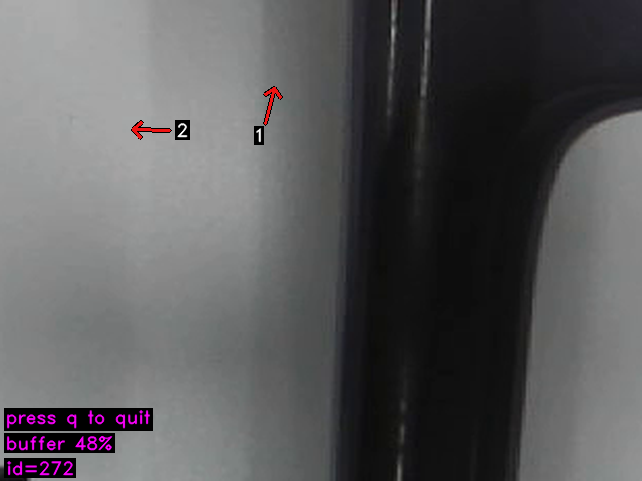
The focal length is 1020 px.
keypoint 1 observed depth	7.2 inches.
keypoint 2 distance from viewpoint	7.2 inches.
